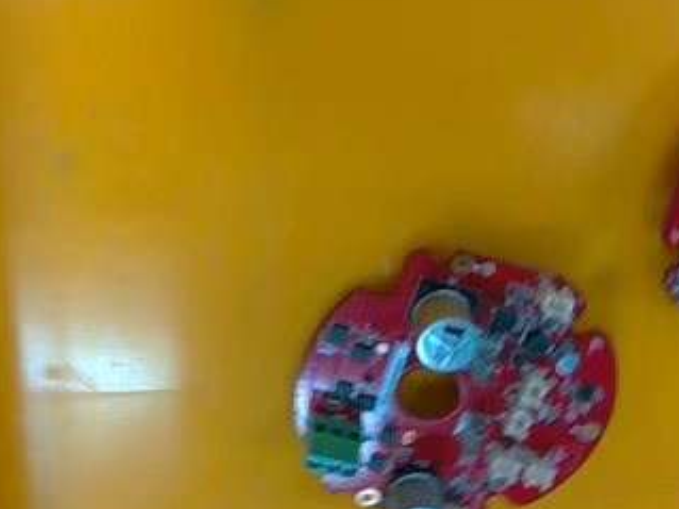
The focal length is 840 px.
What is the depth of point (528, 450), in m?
0.246
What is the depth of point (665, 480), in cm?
28.4
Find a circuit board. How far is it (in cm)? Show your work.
Position in the image: (452, 401)
Opposite edges: (305, 360), (609, 413)
Size in the image = √((609 - 305)² + (413 - 360)²) = 309 px
Actual size ≈ 9.1 cm
Depth = focal length × actual size / size in the image = 840 × 9.1 / 309 = 24.7 cm
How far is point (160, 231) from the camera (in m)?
0.211
